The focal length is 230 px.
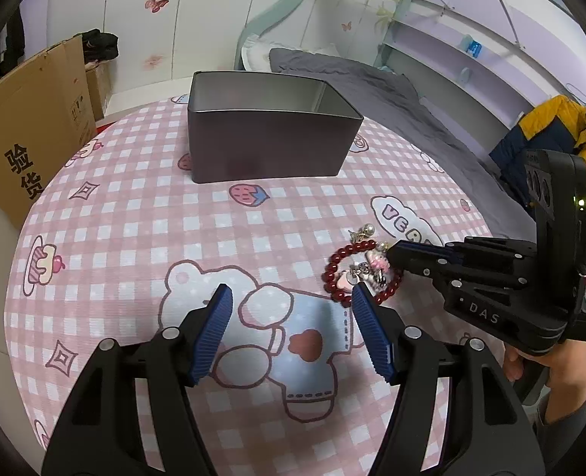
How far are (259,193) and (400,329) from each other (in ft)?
0.485

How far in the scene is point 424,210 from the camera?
0.232 meters

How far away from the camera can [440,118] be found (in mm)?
1252

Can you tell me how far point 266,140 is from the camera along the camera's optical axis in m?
0.167

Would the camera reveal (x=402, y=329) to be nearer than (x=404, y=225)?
Yes

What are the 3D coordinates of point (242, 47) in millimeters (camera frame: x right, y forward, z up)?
(-281, 962, 1047)

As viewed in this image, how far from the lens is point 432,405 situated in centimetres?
4.2

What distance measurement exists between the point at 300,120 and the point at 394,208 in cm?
12.9

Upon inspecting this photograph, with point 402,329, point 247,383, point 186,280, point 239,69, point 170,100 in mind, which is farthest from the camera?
point 239,69

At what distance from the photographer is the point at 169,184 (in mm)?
172

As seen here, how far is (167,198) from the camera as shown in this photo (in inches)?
6.50

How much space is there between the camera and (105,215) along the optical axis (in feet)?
0.462

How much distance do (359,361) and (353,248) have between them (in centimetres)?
8.4

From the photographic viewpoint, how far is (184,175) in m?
0.182

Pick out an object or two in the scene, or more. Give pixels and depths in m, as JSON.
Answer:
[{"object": "open metal tin", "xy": [267, 144], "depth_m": 0.170}]

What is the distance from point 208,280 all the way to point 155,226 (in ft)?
0.191

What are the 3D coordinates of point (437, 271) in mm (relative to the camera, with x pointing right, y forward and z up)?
(93, 130, -23)
